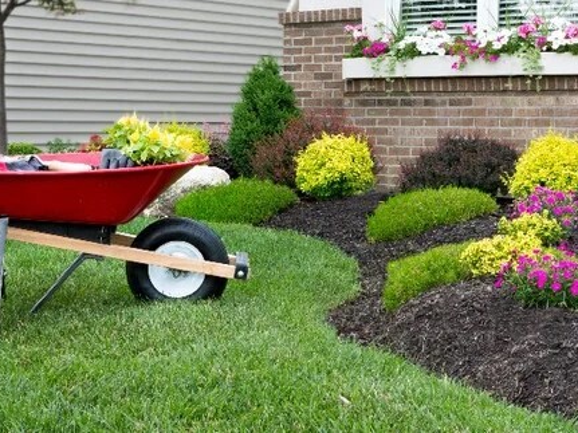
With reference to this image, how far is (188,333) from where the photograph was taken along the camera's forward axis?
19.0 ft

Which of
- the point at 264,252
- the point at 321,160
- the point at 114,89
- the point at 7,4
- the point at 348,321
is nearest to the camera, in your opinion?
the point at 348,321

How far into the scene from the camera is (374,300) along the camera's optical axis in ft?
23.7

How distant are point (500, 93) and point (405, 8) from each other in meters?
1.24

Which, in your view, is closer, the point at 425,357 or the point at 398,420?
the point at 398,420

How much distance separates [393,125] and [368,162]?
933 mm

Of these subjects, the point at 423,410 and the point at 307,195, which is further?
the point at 307,195

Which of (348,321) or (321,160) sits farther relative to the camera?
(321,160)

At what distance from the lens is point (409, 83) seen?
459 inches

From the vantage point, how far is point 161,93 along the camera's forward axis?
17.5 meters

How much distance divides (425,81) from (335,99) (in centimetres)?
106

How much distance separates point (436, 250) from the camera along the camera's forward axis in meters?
7.18

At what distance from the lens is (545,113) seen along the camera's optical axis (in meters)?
11.0

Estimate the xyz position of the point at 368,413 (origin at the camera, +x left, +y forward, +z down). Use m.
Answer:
(-0.26, 4.51, 0.65)

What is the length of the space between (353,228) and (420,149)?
216 centimetres

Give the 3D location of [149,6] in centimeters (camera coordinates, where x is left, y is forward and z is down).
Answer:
(176, 1720, -265)

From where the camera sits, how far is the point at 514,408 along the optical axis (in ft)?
15.9

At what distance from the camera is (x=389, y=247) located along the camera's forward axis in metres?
8.93

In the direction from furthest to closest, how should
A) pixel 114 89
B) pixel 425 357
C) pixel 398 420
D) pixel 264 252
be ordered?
pixel 114 89, pixel 264 252, pixel 425 357, pixel 398 420

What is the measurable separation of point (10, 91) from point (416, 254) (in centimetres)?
836

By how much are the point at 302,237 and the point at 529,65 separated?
2.70 metres

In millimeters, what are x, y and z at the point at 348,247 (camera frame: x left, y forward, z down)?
(-398, 9193, 208)

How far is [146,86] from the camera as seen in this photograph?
17.3 meters
